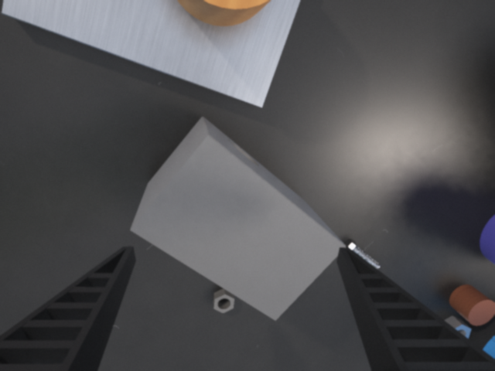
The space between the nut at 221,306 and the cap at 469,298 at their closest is 17.1 centimetres.
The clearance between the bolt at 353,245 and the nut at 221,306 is 8.1 centimetres.
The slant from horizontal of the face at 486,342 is 89°.
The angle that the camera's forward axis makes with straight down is 21°.
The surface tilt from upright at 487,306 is 90°.
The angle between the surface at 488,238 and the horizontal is 84°.
